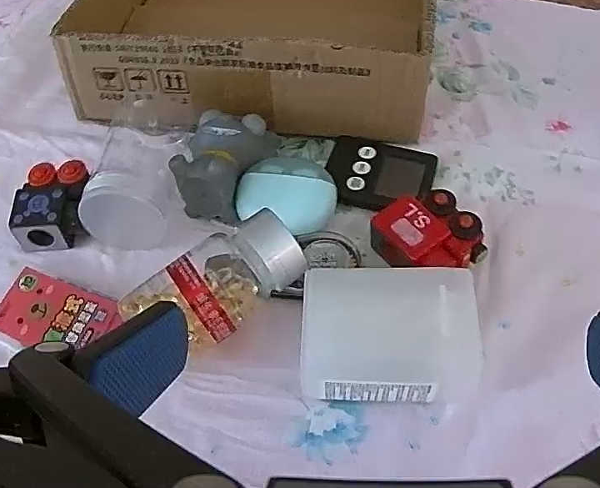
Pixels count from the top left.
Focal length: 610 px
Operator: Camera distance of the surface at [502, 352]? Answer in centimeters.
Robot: 31.4 cm.
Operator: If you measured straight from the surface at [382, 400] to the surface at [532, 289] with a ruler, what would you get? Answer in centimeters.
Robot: 11.1 cm.
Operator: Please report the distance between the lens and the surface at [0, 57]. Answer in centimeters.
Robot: 48.1 cm.
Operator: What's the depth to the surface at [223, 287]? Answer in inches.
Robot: 11.5 in.
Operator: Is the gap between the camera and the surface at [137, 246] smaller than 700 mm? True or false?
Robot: True.
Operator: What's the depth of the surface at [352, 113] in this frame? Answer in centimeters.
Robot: 39.0 cm.
